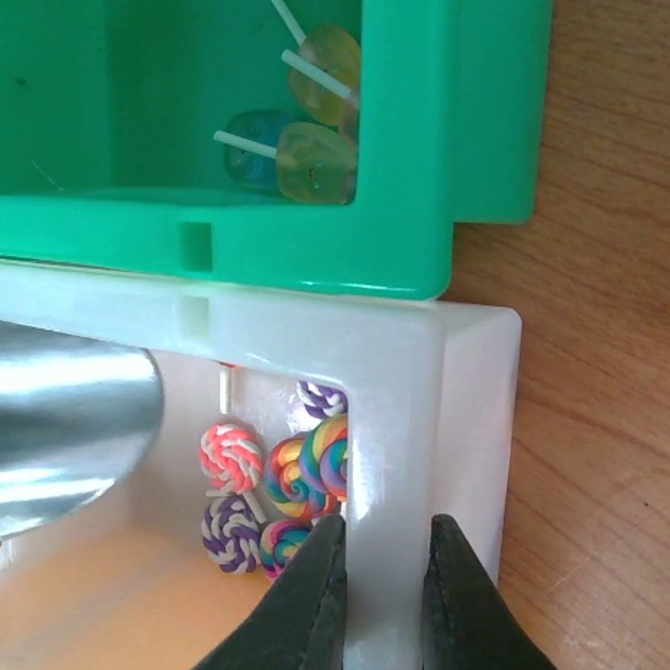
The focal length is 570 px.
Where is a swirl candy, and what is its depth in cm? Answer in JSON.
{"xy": [230, 531], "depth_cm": 18.4}
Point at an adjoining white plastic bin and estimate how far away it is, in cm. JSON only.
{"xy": [109, 599], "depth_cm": 17.5}
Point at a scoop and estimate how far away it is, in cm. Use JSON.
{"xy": [38, 418], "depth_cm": 14.2}
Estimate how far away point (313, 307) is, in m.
0.075
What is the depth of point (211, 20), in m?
0.163
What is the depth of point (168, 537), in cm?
20.6
